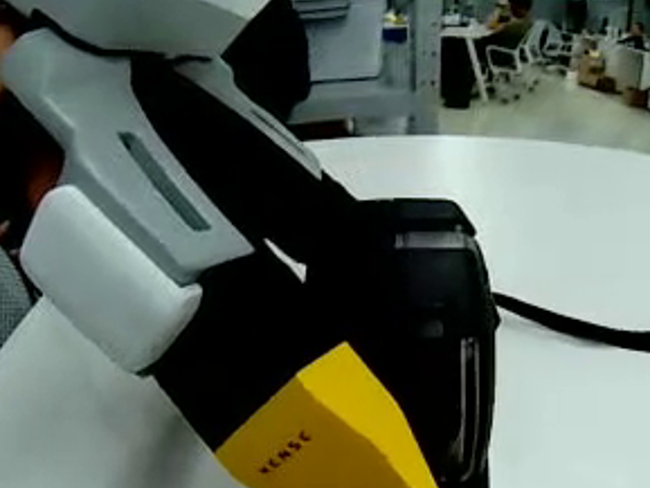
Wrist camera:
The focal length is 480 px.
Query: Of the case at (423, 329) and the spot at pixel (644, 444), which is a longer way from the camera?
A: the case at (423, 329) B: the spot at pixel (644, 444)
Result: B
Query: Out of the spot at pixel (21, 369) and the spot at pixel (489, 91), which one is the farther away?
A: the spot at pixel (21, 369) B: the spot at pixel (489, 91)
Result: B
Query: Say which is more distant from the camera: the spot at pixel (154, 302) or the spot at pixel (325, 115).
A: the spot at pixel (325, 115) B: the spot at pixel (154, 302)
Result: A
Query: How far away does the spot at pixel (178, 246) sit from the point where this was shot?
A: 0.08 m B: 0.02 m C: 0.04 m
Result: A
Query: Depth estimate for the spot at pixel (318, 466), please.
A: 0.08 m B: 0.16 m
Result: A
